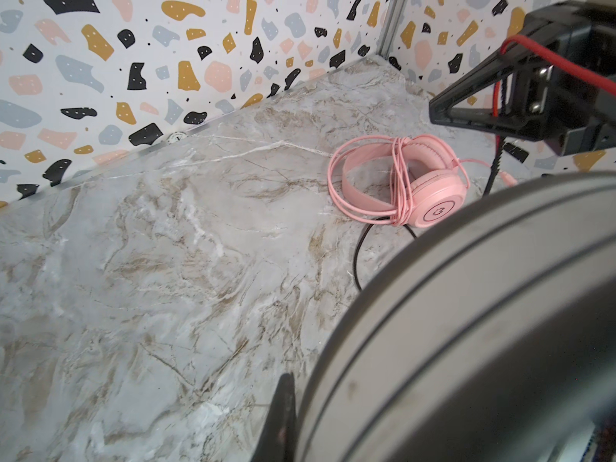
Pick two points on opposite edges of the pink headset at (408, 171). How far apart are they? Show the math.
Real size ≈ 14.5 cm
Edges: (404, 223), (411, 139)
Size in the image = √((411 - 404)² + (223 - 139)²) = 84 px
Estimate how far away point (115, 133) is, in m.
0.458
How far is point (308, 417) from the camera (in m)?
0.065
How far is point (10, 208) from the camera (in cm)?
41.6
